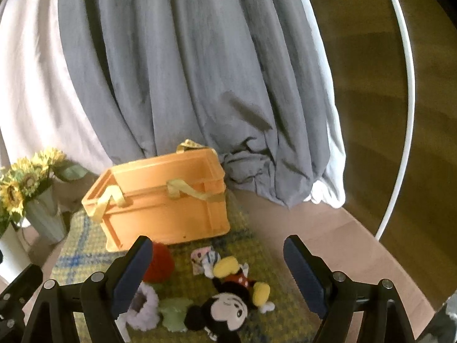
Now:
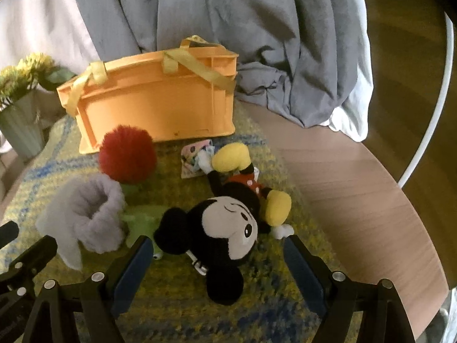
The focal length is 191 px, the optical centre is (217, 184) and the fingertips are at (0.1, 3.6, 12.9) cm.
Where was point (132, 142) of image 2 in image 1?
[156, 256]
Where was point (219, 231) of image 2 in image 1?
[221, 317]
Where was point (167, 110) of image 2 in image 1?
[175, 222]
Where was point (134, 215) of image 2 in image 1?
[166, 308]
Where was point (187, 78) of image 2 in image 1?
[188, 199]
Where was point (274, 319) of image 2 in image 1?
out of view
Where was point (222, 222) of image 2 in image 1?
[222, 312]
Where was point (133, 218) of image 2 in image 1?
[166, 311]
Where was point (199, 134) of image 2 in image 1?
[202, 236]
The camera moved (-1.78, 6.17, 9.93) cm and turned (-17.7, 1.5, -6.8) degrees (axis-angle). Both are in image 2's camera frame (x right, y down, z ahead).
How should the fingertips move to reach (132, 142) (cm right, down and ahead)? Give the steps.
In image 1: (156, 256)
Lens distortion: too large to triangulate
Depth ~ 20.1 cm
Right of the camera ~ -9.8 cm
Down from the camera ~ -4.9 cm
Offset = (right, down, depth) - fingertips = (-9.8, -4.9, 20.1) - (0.1, 3.6, 12.9) = (-9.9, -8.5, 7.2) cm
Would the fingertips close on that exact spot? no
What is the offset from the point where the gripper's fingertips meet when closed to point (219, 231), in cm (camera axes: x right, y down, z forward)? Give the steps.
In image 1: (221, 317)
Lens distortion: too large to triangulate
Depth ~ 13.3 cm
Right of the camera = (x - centre x) * depth / focal length = (219 - 217) * 13.3 / 191 = 0.1 cm
Down from the camera = (y - centre y) * depth / focal length = (231 - 184) * 13.3 / 191 = 3.3 cm
Offset = (right, down, depth) - fingertips = (0.1, 3.3, 13.3) - (0.1, 3.6, 12.9) = (0.0, -0.3, 0.4) cm
Would the fingertips close on that exact spot? yes
